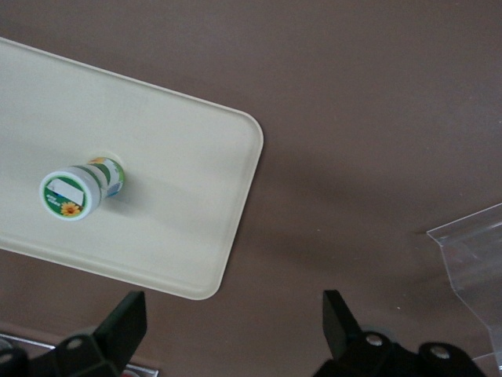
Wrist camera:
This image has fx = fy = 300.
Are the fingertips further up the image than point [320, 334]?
Yes.
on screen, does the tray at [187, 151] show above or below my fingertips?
In the photo, the tray at [187, 151] is above the fingertips.
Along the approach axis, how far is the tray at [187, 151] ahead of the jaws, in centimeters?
Around 23.4 cm to go.
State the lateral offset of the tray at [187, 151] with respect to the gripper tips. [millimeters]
76 mm to the left, roughly.
